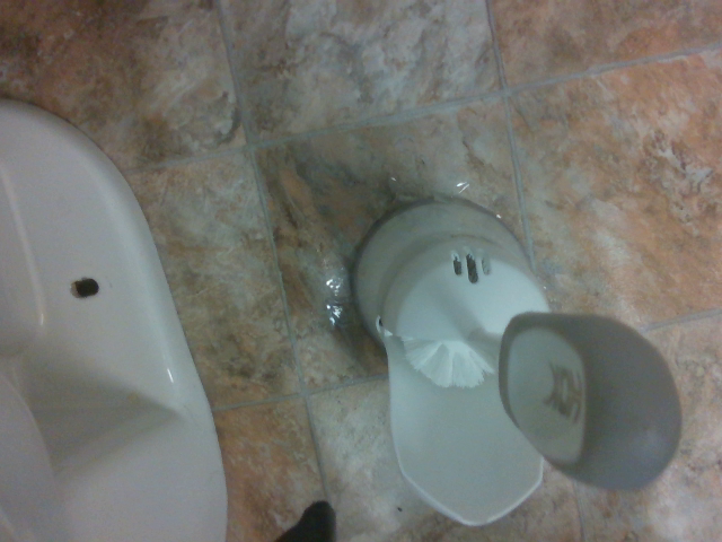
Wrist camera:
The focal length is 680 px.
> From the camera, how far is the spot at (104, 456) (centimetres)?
Roughly 44.5 centimetres.
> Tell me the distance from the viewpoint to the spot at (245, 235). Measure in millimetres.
Close to 541 millimetres.
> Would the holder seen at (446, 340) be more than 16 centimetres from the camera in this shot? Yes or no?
Yes.
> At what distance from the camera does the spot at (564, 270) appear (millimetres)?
It's roughly 537 millimetres from the lens.
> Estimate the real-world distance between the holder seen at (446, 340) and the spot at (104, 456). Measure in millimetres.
Best guess: 244 millimetres.
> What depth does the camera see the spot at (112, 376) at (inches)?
21.0 inches, roughly.
